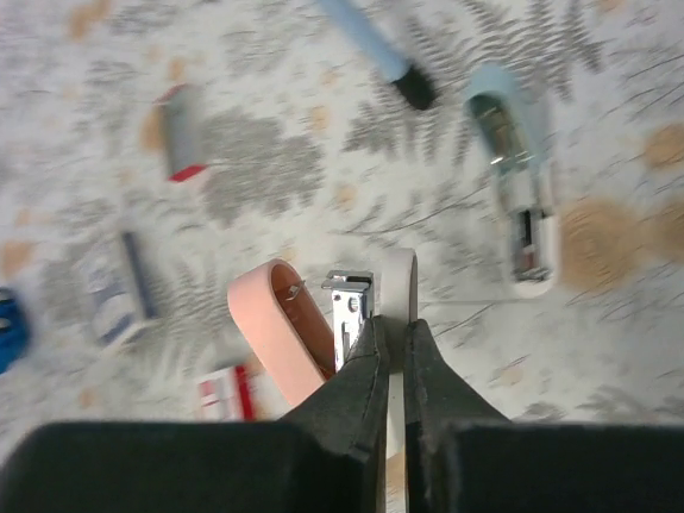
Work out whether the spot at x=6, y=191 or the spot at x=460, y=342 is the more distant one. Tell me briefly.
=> The spot at x=6, y=191 is further away.
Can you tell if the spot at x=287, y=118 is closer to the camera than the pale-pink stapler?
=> No
